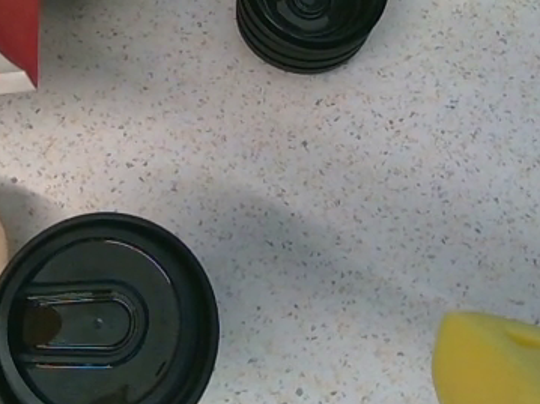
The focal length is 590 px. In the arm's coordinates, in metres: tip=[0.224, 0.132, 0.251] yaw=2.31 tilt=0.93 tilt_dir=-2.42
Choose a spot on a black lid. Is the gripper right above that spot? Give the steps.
Black lid: pixel (98, 338)
Where the gripper would land: (197, 388)
Error right in the picture ≈ -0.035 m
Error up in the picture ≈ 0.016 m
Picture right, in the arm's axes = (cos(yaw), sin(yaw)) = (cos(2.31), sin(2.31)) = (-0.674, 0.739)
Picture up, in the arm's axes = (-sin(yaw), cos(yaw)) = (-0.739, -0.674)
Move = error right * picture right + error up * picture up = -0.035 * (-0.674, 0.739) + 0.016 * (-0.739, -0.674) = (0.012, -0.037) m
Goal = tip + move = (0.224, 0.132) + (0.012, -0.037) = (0.236, 0.095) m
Distance to move = sqrt(0.012^2 + (-0.037)^2) = 0.039 m
Lined up (within 0.02 m)? 0.039 >= 0.02, so no
